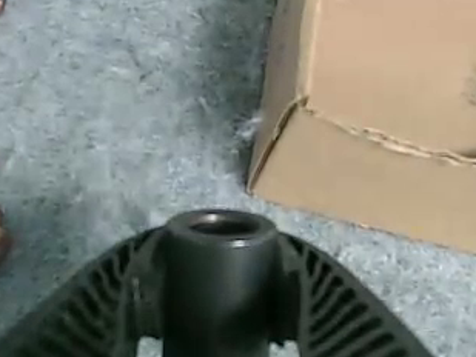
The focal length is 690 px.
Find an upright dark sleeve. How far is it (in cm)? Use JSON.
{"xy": [216, 330], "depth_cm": 10.6}
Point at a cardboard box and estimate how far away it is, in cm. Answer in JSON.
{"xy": [472, 225], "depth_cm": 21.2}
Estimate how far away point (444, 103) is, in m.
0.265
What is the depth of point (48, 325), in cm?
9.1
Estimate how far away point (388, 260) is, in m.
0.218
